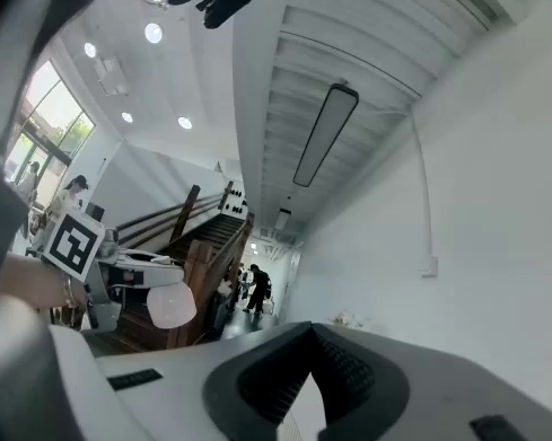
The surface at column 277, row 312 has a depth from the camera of 4.707m.
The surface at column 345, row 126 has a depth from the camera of 1.409m.
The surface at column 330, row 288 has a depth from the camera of 1.676m.
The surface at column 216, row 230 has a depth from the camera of 4.562m.
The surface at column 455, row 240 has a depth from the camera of 0.460m.
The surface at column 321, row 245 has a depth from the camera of 2.462m.
